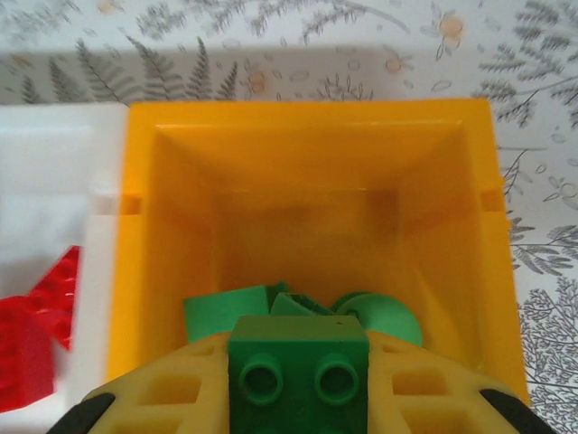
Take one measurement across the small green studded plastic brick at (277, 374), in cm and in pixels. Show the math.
Physical size: about 2.8 cm
Endpoints: (228, 374), (368, 374)
Apparent size = 368 - 228 = 140 px
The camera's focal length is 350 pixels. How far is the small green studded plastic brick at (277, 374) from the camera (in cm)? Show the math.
Depth = focal length * physical size / apparent size = 350 * 2.8 / 140 = 7.0 cm
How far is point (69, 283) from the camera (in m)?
0.141
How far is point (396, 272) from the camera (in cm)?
17.6
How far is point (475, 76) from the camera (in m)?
0.200
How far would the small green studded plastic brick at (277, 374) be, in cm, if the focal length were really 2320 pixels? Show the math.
Depth = focal length * physical size / apparent size = 2320 * 2.8 / 140 = 46.4 cm
